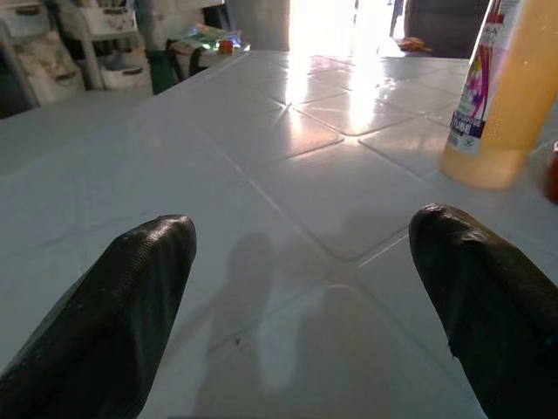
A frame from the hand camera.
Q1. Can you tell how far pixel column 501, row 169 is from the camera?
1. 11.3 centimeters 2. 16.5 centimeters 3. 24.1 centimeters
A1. 3.

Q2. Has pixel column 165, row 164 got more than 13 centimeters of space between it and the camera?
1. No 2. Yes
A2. 2.

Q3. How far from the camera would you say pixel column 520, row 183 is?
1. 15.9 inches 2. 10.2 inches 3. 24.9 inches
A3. 2.

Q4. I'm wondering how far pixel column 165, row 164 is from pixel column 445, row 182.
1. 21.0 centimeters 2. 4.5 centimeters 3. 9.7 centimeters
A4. 1.

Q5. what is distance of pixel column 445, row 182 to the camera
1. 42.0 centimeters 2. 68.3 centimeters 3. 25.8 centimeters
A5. 3.

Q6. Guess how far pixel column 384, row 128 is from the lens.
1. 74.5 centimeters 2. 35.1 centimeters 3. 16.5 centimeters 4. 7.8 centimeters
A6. 2.

